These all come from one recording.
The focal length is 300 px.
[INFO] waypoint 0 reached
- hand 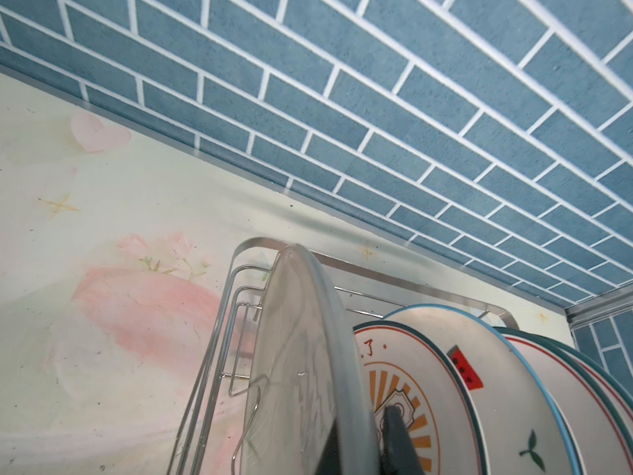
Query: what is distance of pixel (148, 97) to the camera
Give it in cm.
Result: 39.5 cm, roughly.
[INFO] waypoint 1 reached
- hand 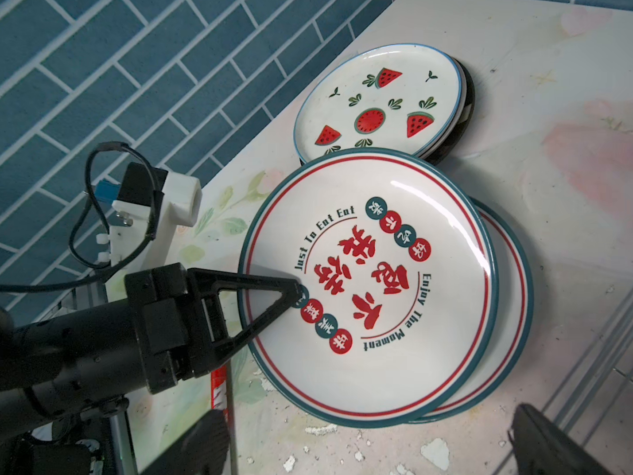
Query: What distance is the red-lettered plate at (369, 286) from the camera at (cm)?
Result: 22.8 cm, roughly.
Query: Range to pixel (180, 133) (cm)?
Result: Approximately 53.5 cm.
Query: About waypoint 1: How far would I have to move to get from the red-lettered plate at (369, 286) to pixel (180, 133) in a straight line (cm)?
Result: They're about 44.3 cm apart.
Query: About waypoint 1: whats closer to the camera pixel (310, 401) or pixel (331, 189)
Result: Pixel (310, 401) is nearer.
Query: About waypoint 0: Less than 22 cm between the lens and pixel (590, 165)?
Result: no
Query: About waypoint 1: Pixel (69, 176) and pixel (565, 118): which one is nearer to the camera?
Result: Going with pixel (565, 118).
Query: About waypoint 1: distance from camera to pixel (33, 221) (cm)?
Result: About 50.0 cm.
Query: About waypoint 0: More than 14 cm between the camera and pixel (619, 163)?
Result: yes
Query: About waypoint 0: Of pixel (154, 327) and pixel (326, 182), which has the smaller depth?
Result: pixel (154, 327)
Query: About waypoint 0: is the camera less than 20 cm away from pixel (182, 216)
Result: no
